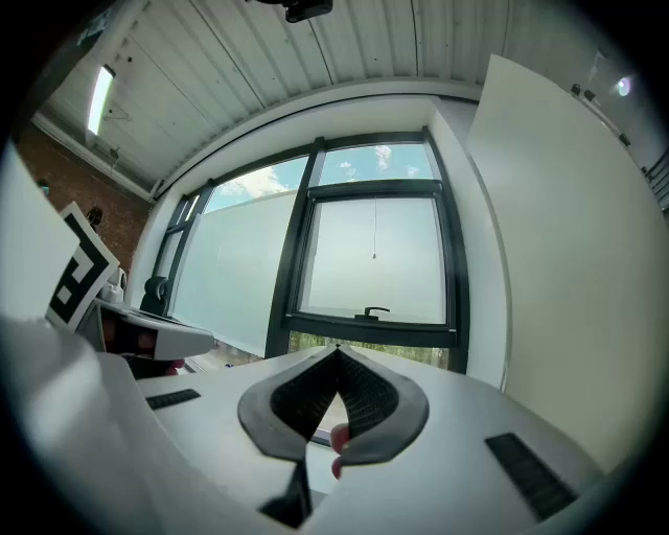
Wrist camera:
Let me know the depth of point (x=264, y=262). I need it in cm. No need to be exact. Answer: Around 103 cm.
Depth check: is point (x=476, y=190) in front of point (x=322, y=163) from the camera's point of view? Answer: Yes.
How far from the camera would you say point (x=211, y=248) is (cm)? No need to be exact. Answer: Around 128 cm.
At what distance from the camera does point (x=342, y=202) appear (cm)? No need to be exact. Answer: Around 103 cm.
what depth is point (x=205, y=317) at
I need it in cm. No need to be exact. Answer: Around 109 cm.
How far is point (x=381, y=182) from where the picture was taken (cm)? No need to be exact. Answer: Around 88 cm.
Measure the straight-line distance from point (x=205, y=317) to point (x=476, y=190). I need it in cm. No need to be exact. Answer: Around 196 cm.
